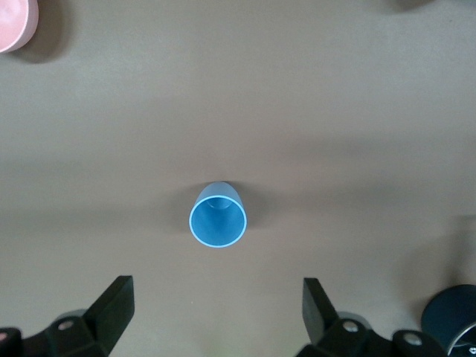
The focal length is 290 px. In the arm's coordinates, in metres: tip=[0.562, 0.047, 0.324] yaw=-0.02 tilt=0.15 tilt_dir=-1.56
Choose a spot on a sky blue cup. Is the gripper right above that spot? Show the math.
Sky blue cup: at (217, 221)
Spot straight below the gripper: (230, 163)
Offset right in the picture ≈ -0.022 m
Offset up in the picture ≈ -0.088 m
Picture right, in the arm's axes = (cos(yaw), sin(yaw)) = (cos(-0.02), sin(-0.02)) = (1.000, -0.020)
Picture up, in the arm's axes = (-sin(yaw), cos(yaw)) = (0.020, 1.000)
Move = offset right · picture right + offset up · picture up = -0.022 · (1.000, -0.020) + (-0.088) · (0.020, 1.000) = (-0.024, -0.088) m
Goal = tip + move = (0.562, 0.047) + (-0.024, -0.088) = (0.538, -0.041) m
Length of the move = √((-0.024)² + (-0.088)²) = 0.091 m
Lined up (within 0.02 m)? 0.091 ≥ 0.02, so no
